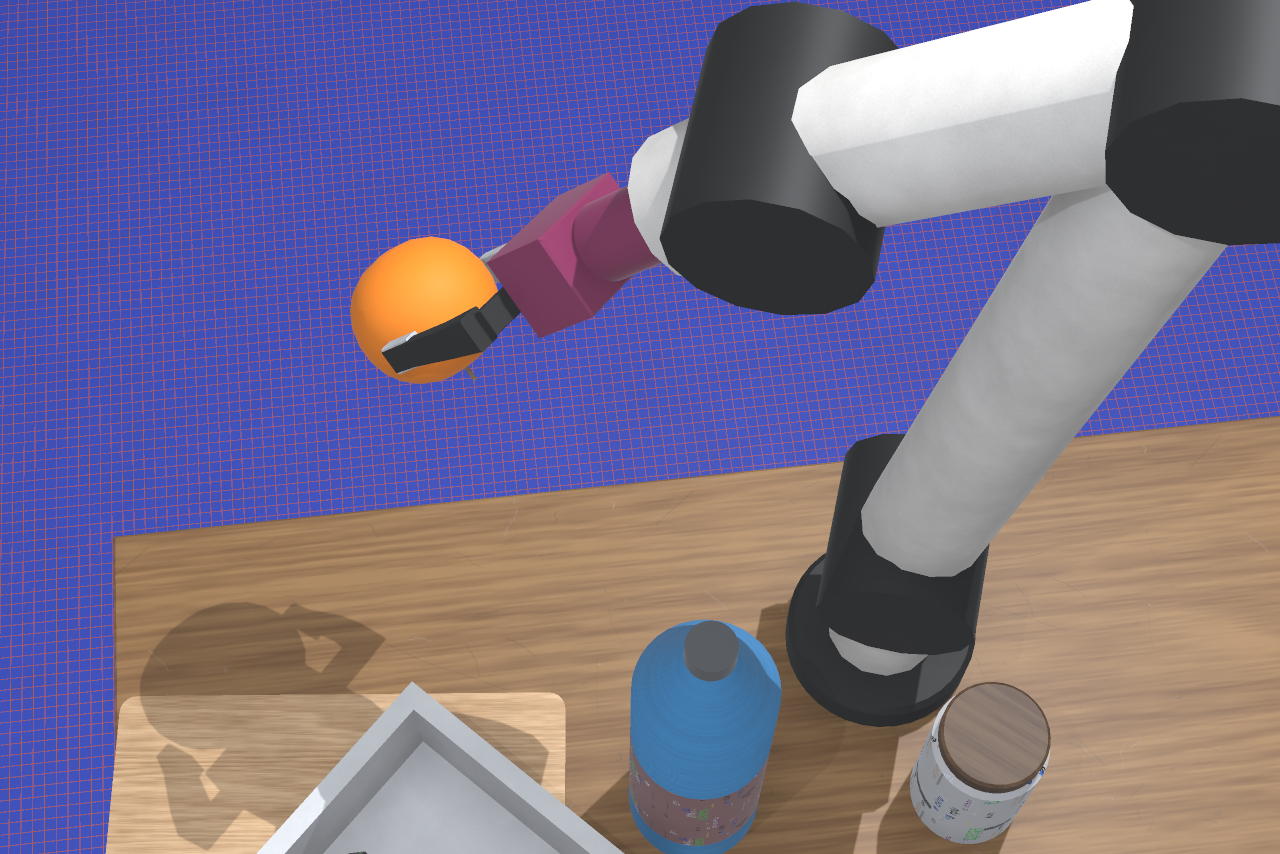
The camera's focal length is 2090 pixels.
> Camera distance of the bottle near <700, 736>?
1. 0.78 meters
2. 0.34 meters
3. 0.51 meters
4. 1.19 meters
4.
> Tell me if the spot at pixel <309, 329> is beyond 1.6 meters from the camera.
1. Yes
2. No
1.
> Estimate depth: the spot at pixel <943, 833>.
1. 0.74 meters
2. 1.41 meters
2.
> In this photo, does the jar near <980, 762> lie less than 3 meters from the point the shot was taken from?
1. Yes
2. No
1.
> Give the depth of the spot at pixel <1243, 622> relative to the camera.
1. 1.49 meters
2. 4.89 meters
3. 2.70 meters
1.
